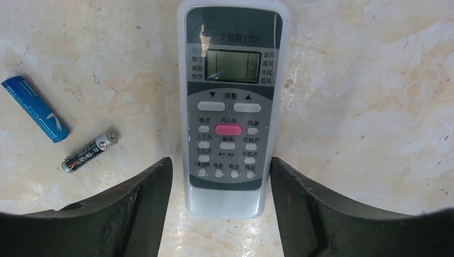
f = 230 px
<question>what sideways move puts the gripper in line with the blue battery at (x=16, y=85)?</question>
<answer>Left: 11.6 centimeters.</answer>
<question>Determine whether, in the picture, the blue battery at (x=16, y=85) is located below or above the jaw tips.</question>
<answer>Above.</answer>
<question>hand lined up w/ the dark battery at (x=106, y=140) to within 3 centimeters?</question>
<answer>No.</answer>
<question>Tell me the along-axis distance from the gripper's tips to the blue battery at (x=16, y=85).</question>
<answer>2.3 centimeters.</answer>
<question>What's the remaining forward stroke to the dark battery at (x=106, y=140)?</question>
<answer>0.7 centimeters.</answer>
